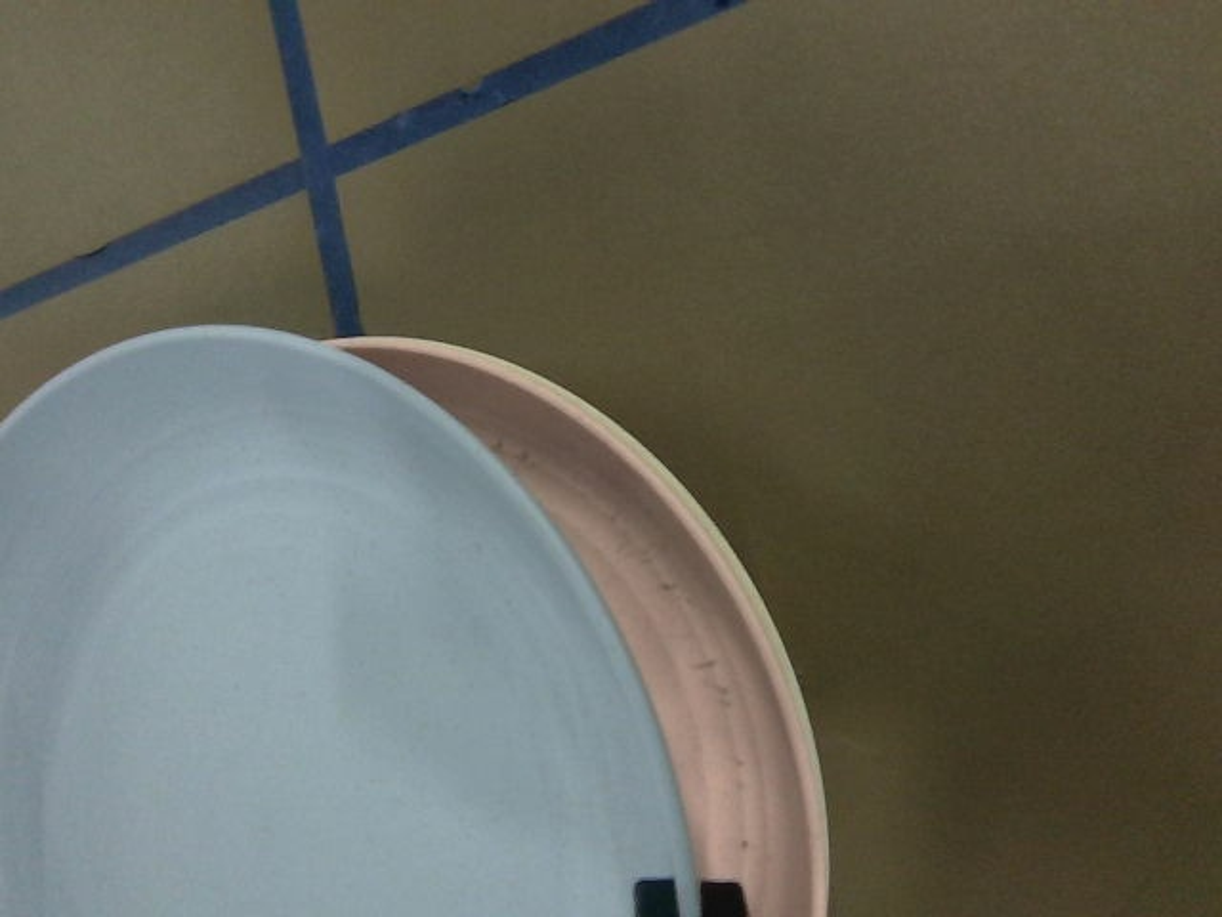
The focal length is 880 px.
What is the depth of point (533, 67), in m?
0.233
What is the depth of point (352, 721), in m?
0.193
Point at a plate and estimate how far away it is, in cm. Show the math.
Position in the image: (680, 597)
Edge pixels: (465, 349), (827, 876)
Apparent size = sqrt((827 - 465)**2 + (876 - 349)**2) = 639 px
Physical size ~ 13.3 cm
Distance from the camera = focal length * physical size / apparent size = 880 * 13.3 / 639 = 18.3 cm
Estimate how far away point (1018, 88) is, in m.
0.193
